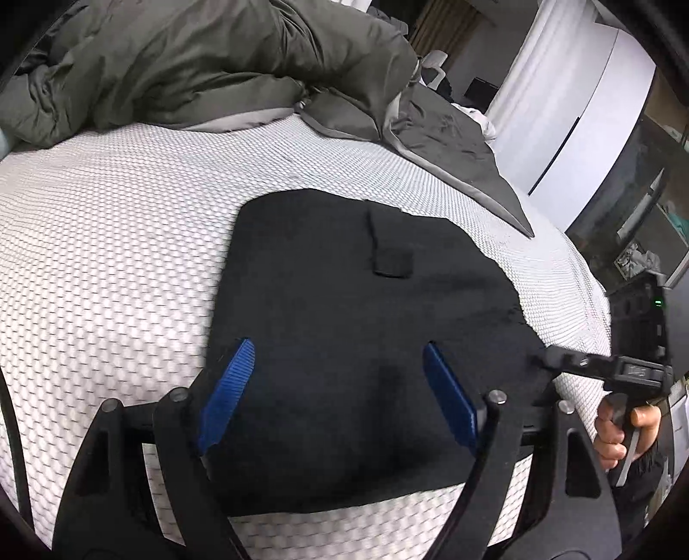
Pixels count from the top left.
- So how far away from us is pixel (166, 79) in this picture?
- about 292mm
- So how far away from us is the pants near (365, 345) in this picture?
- about 181mm
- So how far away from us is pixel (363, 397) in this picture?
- about 153mm
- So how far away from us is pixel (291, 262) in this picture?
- about 213mm
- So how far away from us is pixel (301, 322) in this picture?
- about 179mm
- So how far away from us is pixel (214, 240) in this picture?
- about 227mm
